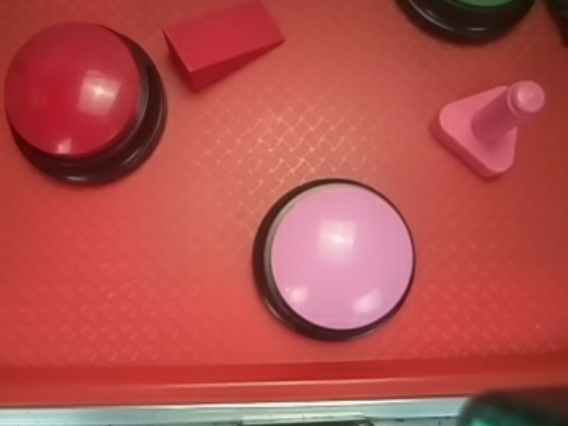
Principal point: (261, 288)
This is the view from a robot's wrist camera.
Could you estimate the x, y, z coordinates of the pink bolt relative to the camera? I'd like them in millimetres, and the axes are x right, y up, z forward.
(117, 81, 258)

